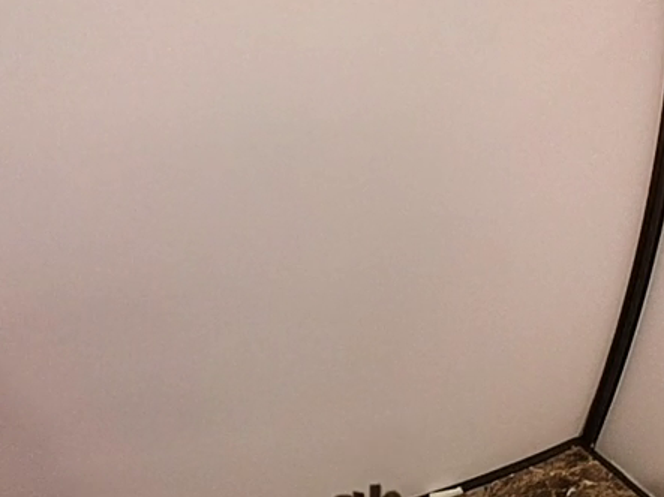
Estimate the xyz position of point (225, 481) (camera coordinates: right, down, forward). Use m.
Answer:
(-0.153, 0.328, 0.667)

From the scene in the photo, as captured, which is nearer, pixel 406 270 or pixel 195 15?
pixel 195 15

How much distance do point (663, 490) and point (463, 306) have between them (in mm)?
616

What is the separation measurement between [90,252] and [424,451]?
23.43 inches

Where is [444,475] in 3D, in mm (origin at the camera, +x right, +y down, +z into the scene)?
(195, 401, 833)

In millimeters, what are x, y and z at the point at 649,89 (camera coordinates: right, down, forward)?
(531, -268, 720)

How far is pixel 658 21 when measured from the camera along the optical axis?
0.682 metres

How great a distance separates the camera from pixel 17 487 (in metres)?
0.553

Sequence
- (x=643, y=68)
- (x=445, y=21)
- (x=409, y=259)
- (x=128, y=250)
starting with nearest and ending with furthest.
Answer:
(x=128, y=250) → (x=445, y=21) → (x=409, y=259) → (x=643, y=68)

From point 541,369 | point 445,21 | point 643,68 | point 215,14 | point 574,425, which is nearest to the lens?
point 215,14

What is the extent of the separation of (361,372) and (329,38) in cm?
42.9

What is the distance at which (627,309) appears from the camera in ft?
2.848

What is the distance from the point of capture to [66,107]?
448 mm

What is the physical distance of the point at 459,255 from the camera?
68.0 centimetres

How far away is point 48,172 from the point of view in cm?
46.3

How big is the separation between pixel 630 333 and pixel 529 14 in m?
0.639

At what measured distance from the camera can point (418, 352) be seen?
71.2 cm

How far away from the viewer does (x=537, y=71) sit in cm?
62.7

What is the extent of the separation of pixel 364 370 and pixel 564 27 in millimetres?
553

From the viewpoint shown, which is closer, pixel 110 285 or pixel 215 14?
pixel 215 14

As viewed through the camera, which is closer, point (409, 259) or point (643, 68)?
point (409, 259)

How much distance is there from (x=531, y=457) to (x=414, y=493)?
0.256 m

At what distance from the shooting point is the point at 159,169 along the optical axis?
505mm
